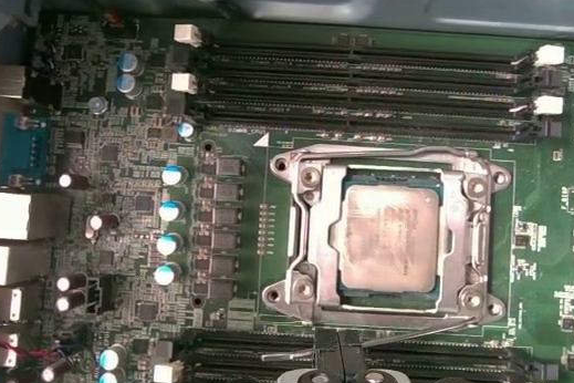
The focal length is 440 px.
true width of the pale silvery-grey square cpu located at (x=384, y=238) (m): 0.043
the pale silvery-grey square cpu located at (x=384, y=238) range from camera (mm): 180
